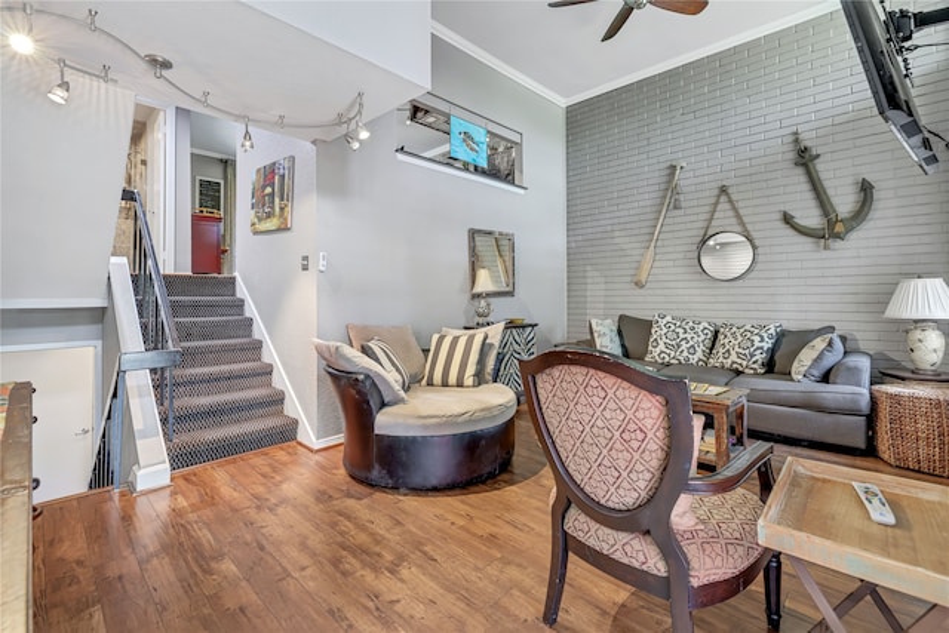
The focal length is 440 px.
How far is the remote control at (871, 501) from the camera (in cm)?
122.5
